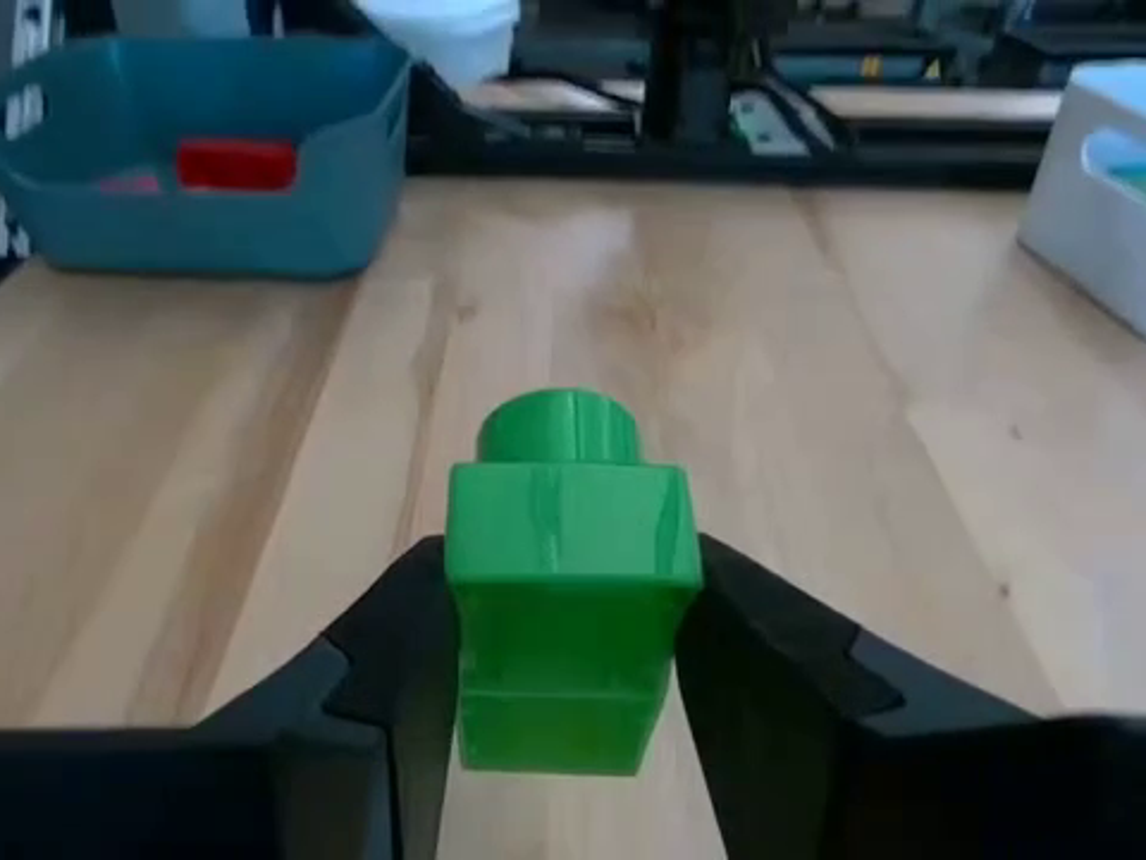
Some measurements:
Planning a pinch grasp: is the large green block narrower than the 6.6 cm finger gap? Write 1 for yes and 0 for no.
1
Measure the large green block for me, longest side. No need to be exact.
I make the large green block about 6 cm.
